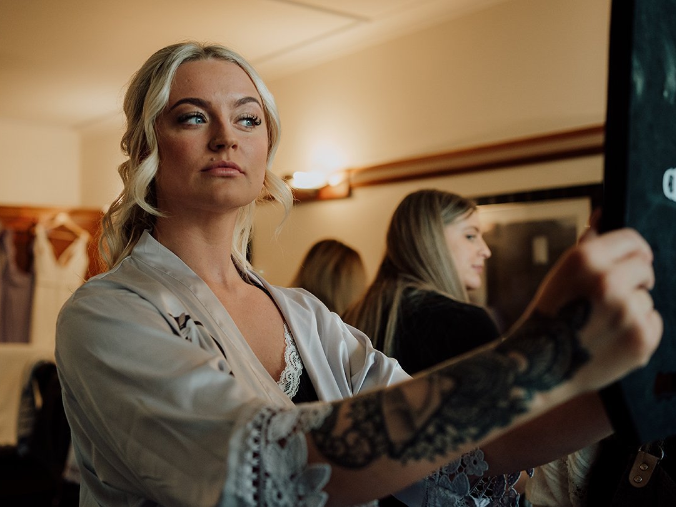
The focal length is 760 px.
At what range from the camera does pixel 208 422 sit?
2.44 ft

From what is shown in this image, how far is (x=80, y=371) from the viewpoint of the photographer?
0.89m

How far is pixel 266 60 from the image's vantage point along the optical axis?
17.2 ft

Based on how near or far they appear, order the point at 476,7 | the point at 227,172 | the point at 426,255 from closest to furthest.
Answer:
the point at 227,172
the point at 426,255
the point at 476,7

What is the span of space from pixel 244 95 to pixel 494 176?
2.97 meters

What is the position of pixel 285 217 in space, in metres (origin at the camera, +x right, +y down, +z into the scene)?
(-0.11, -0.07, 1.56)

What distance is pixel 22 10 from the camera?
163 inches

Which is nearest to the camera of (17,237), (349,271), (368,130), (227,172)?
(227,172)

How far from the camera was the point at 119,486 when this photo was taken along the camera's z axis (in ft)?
3.12

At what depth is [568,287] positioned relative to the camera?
614 millimetres

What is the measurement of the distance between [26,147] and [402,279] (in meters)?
5.94

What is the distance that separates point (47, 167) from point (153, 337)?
7149mm

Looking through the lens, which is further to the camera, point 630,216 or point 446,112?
point 446,112

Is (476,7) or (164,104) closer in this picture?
(164,104)

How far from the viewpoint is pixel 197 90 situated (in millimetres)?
1219

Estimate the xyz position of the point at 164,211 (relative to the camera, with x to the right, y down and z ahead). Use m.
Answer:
(-0.29, -0.07, 1.26)

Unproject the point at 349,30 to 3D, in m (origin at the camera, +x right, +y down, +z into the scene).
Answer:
(0.07, -1.35, 4.63)

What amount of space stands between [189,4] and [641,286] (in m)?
3.82

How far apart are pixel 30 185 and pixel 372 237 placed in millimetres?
4120

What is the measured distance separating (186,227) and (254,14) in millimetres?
3309

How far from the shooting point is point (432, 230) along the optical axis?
8.11ft

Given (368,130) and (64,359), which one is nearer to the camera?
(64,359)

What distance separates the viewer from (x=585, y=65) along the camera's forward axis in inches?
141
